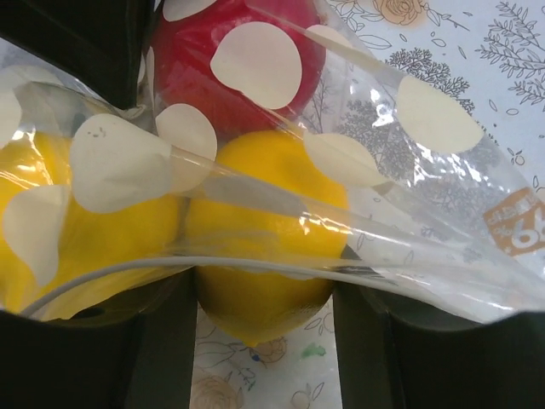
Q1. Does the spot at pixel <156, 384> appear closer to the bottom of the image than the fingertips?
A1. yes

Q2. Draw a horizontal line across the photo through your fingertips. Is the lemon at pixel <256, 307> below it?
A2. yes

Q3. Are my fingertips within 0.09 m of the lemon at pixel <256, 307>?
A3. yes

